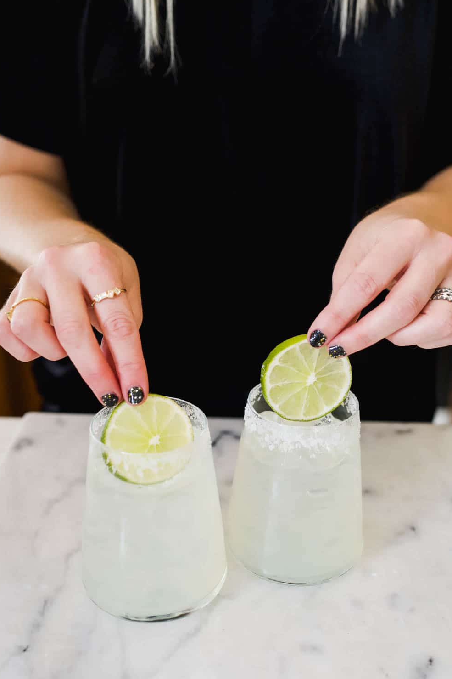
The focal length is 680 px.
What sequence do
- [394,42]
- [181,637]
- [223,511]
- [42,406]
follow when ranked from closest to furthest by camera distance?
[181,637]
[223,511]
[394,42]
[42,406]

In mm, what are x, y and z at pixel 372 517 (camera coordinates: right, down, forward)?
(147, 179, 681)

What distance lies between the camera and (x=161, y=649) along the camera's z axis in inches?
20.7

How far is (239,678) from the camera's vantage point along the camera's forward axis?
0.50 m

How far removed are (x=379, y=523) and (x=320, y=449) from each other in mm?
174

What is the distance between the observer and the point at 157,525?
1.68 feet

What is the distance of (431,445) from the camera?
31.1 inches

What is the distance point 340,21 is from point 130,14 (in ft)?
0.83

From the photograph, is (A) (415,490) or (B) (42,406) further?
(B) (42,406)

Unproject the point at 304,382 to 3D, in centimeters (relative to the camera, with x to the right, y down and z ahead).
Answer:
(6, 4, 56)

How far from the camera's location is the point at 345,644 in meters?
0.53

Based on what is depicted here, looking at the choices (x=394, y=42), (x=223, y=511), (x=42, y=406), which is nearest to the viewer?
(x=223, y=511)

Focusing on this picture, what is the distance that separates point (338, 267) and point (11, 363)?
4.38ft

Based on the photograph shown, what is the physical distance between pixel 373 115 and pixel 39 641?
2.31 ft

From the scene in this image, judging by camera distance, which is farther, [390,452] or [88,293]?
[390,452]

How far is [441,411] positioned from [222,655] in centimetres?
149

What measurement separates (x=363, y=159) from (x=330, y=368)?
1.41 feet

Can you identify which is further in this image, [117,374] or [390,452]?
[390,452]

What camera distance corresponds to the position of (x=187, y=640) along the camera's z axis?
0.53 meters

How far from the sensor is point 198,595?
55 cm

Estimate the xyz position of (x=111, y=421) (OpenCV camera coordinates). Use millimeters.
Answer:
(-88, 63, 520)

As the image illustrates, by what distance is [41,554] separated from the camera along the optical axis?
62 centimetres

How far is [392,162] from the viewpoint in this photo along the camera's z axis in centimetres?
89
